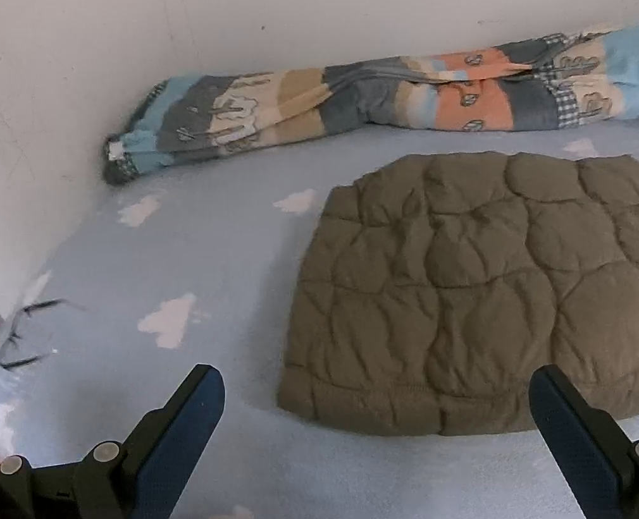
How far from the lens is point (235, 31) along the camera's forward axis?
1.226m

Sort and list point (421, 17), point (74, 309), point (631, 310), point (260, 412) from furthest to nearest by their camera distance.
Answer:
point (421, 17), point (74, 309), point (260, 412), point (631, 310)

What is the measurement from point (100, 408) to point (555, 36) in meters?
1.278

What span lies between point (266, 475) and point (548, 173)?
433 mm

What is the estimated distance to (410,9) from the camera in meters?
1.092

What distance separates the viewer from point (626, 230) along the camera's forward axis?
0.301 meters

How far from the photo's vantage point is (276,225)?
65.4cm

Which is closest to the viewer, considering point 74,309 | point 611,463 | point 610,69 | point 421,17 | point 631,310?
point 611,463

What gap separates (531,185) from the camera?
0.368 m

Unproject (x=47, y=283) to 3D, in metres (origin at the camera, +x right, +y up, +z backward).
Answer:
(-0.578, -0.049, -0.674)

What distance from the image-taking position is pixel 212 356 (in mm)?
459

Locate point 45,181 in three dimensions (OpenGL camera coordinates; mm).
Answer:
(-673, 182, -764)

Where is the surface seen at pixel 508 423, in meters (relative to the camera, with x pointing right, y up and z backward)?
(0.144, -0.131, -0.262)

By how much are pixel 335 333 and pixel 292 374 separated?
50 millimetres

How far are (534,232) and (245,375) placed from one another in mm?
341

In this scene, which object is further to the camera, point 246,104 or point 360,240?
point 246,104

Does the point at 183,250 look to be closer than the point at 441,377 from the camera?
No

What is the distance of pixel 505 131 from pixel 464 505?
77.8cm

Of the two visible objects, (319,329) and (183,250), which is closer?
(319,329)

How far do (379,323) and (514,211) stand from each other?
0.177 meters

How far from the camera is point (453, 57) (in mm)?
912

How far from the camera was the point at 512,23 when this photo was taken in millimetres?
1042

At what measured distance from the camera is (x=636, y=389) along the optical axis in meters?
0.224
